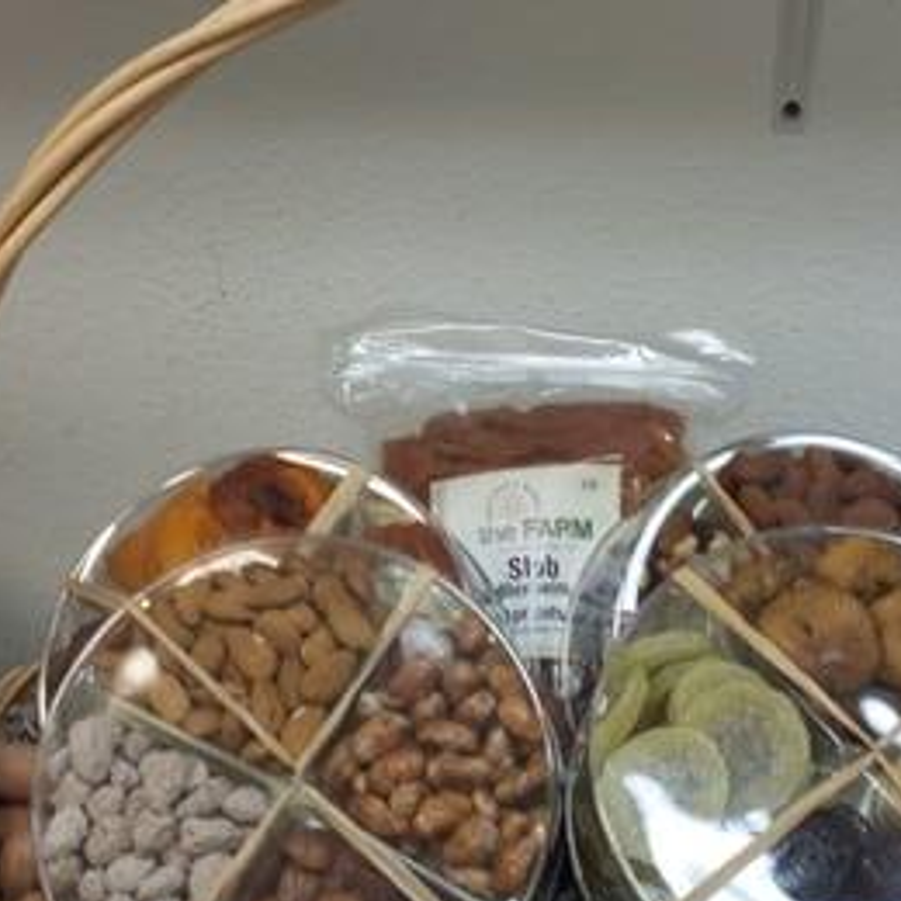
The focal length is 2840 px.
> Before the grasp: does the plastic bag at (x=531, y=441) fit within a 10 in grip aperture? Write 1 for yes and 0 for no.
1
